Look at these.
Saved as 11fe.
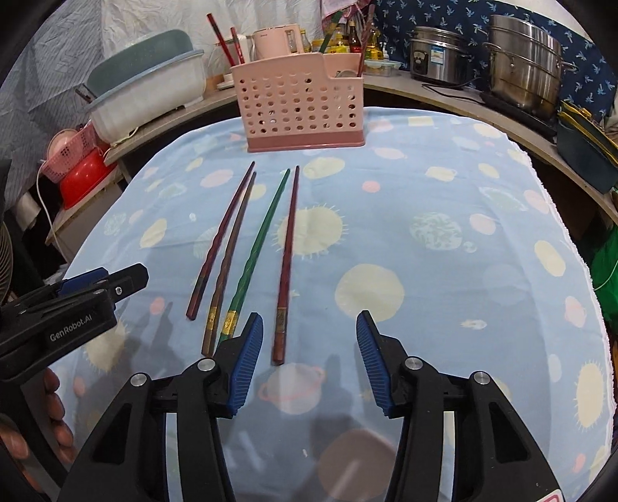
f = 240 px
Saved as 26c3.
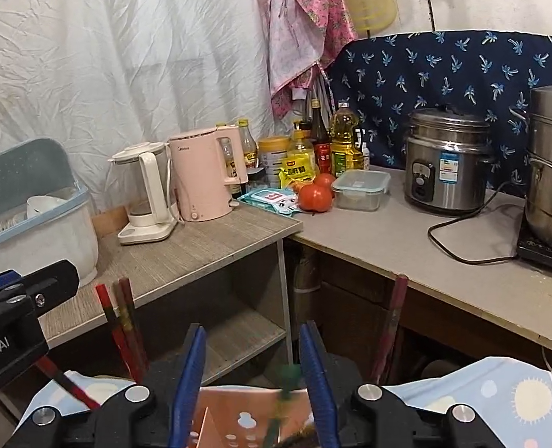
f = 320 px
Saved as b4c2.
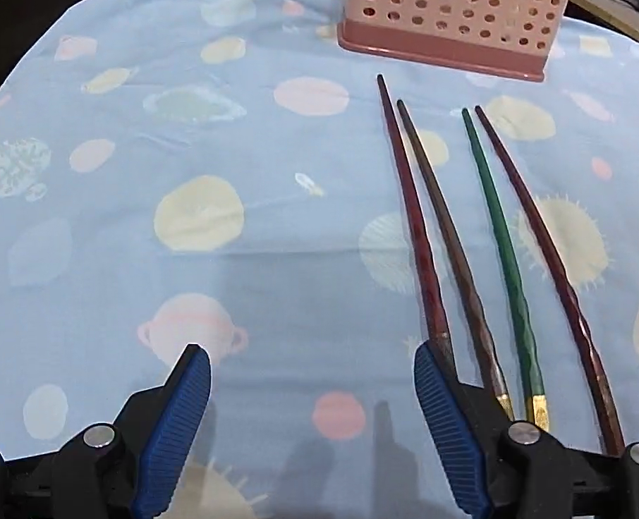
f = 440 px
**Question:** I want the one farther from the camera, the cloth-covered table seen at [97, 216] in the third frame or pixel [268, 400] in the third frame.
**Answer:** The cloth-covered table seen at [97, 216] in the third frame lies farther out.

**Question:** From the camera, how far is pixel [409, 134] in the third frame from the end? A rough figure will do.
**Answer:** 33 centimeters from the camera.

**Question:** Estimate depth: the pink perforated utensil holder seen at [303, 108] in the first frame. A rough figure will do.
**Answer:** Somewhere near 28 centimeters.

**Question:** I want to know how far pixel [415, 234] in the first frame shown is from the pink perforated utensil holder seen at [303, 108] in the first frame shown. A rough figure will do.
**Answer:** Straight line: 23 centimeters.

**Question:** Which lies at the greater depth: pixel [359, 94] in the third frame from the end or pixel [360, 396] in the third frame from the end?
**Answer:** Pixel [359, 94] in the third frame from the end.

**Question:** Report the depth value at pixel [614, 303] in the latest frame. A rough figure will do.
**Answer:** Maybe 19 centimeters.

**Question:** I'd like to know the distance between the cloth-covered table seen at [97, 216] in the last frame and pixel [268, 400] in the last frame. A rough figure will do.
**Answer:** Close to 13 centimeters.

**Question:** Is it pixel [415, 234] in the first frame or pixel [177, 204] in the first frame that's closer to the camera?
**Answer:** Pixel [415, 234] in the first frame is the nearer one.

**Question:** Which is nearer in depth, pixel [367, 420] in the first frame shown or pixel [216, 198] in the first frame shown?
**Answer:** Should be pixel [367, 420] in the first frame shown.

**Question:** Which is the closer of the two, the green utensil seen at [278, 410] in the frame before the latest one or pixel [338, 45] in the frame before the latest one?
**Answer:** The green utensil seen at [278, 410] in the frame before the latest one sits closer.

